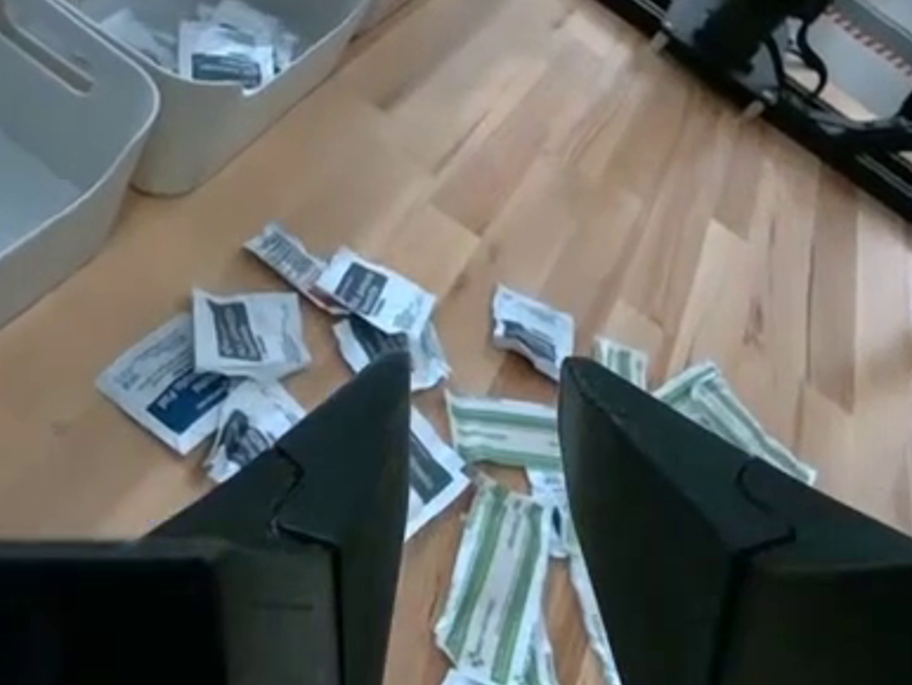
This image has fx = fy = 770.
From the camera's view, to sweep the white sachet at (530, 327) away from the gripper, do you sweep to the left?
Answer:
no
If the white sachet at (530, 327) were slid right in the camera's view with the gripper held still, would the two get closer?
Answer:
no
